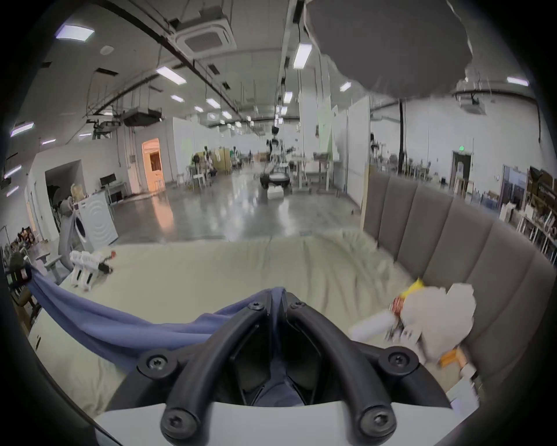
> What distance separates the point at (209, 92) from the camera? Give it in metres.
5.059 metres
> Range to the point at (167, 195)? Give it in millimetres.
4514 millimetres
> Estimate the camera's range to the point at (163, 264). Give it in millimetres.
664 millimetres
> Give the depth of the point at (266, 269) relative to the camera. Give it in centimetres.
63.6 centimetres
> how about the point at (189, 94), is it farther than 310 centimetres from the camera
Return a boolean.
true
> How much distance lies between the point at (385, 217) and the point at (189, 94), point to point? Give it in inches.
322.4 inches
